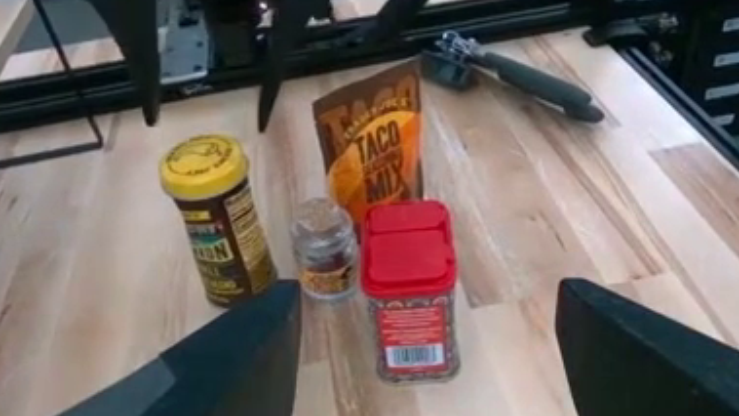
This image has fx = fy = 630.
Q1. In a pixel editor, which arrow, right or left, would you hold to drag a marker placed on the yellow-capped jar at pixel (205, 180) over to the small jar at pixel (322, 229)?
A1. right

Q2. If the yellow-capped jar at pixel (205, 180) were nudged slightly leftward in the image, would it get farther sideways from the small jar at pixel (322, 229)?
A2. yes

